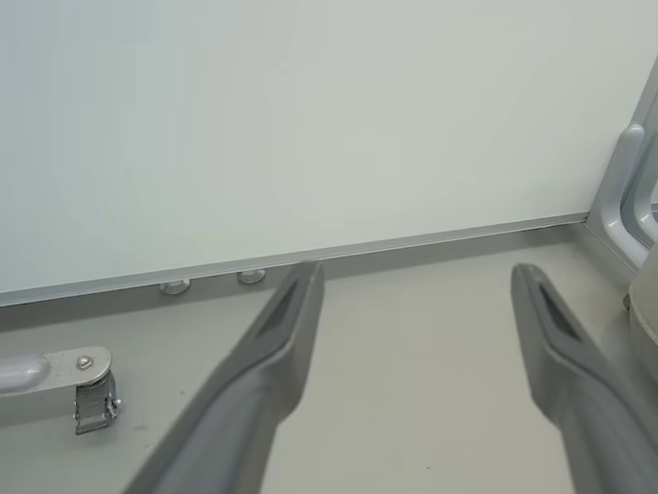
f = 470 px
> Is the gap between the camera and point column 343, row 207 smaller than 200 centimetres? True or false?
True.
> Is the gap between the camera and point column 564, row 125 smaller than 130 centimetres? True or false?
True.
> Is the gap between the camera and point column 93, row 160 smaller than 30 centimetres? True or false?
False.
> Is the gap between the camera and point column 54, row 55 smaller than 72 centimetres? True or false?
True.
